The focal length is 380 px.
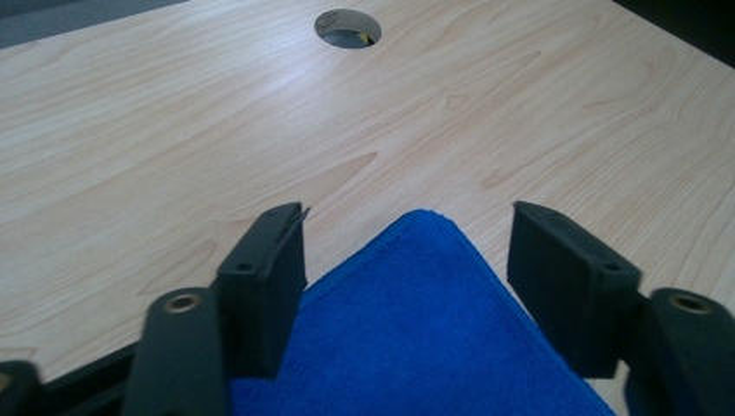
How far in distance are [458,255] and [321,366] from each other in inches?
3.01

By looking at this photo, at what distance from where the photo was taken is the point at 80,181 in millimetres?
181

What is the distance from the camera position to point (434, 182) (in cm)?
20.8

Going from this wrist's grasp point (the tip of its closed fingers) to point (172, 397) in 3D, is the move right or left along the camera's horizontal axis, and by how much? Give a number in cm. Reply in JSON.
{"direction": "left", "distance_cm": 3.6}

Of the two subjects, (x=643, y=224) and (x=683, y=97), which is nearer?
(x=643, y=224)

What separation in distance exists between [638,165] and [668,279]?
0.259 ft

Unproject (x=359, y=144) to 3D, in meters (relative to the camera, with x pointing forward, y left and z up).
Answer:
(0.216, 0.005, 0.036)

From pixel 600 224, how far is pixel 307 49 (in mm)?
213

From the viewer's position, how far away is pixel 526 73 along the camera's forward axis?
273 millimetres

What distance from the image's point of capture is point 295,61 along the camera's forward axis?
0.814 ft

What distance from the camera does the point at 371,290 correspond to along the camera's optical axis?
0.163 metres

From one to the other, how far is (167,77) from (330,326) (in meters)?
0.181

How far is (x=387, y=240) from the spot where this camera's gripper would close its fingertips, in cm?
5.6

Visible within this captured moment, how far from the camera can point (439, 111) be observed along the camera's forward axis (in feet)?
0.787

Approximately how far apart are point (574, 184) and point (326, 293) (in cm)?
15.9

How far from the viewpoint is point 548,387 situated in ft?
0.499

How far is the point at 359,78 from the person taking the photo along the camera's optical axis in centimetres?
24.7

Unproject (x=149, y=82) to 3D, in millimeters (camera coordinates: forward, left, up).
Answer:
(222, 130, 75)

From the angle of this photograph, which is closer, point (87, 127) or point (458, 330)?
point (458, 330)

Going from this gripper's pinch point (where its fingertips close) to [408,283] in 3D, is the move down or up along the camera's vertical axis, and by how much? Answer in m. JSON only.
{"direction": "down", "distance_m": 0.026}

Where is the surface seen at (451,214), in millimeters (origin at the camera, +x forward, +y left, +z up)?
(198, -44, -3)

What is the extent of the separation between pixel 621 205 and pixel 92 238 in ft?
0.902

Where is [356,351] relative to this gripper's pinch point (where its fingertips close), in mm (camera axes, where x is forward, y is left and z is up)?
(36, 14, -50)

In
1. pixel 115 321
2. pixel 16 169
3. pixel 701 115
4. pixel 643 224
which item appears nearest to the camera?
pixel 115 321

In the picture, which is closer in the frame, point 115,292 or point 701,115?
point 115,292

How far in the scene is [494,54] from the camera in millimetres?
282

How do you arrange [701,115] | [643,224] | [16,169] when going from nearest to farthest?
[16,169] < [643,224] < [701,115]
